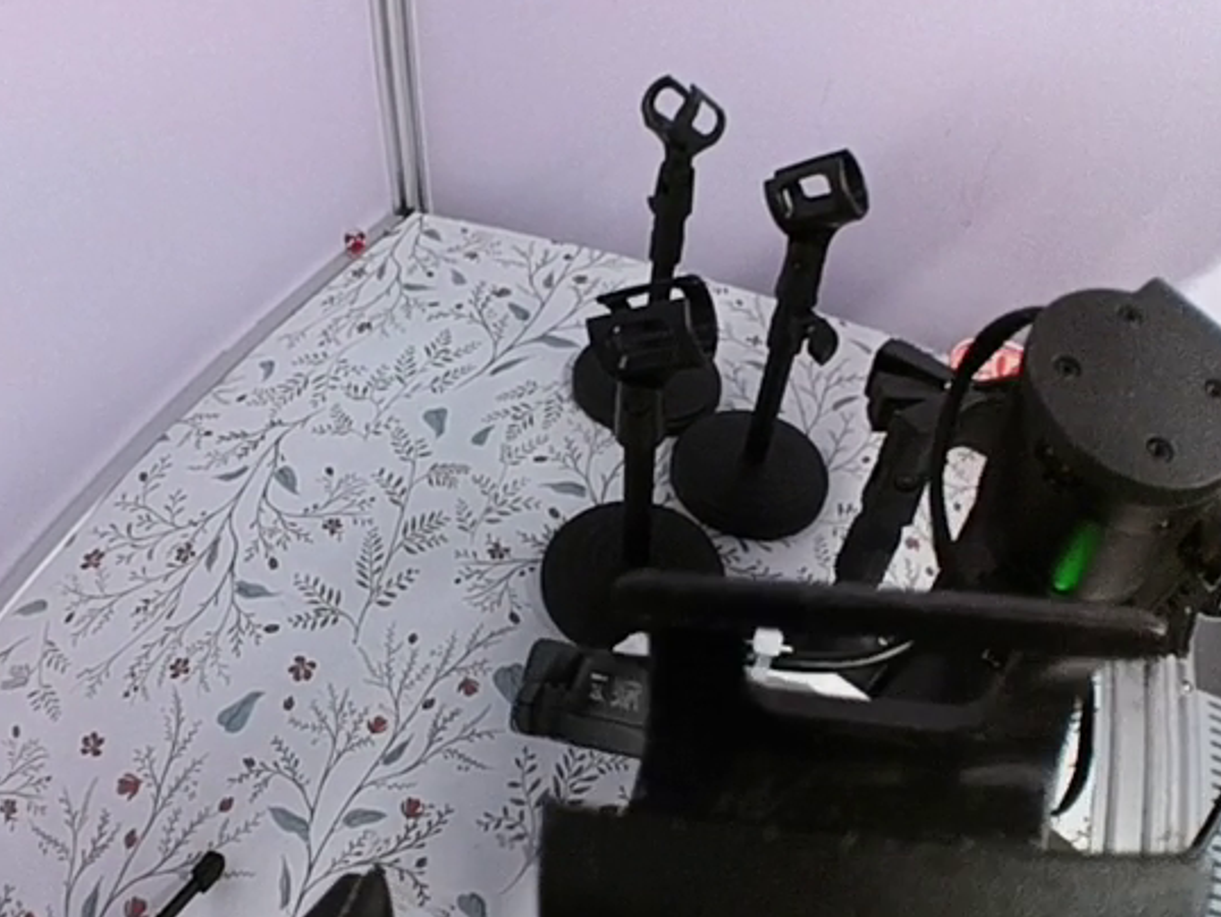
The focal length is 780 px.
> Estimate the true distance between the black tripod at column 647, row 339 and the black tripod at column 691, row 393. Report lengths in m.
0.266 m
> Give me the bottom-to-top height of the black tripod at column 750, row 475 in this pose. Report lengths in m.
0.234 m
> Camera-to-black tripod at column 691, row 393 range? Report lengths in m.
0.571 m
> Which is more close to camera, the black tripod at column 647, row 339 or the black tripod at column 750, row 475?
The black tripod at column 647, row 339
